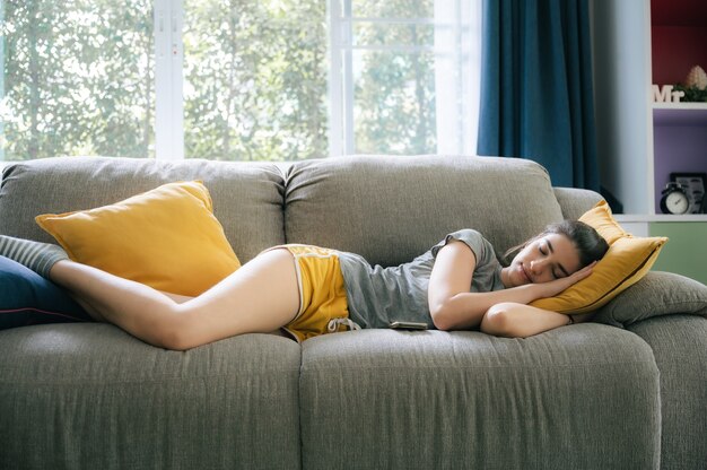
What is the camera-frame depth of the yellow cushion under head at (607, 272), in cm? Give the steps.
Edge pixels: (604, 200), (540, 309)
Physical size across the line of sight ≈ 31.4 cm
Size in pixels = √((604 - 540)² + (309 - 200)²) = 126 px
Focal length ≈ 740 px
Depth = focal length × physical size / size in pixels = 740 × 31.4 / 126 = 184.4 cm
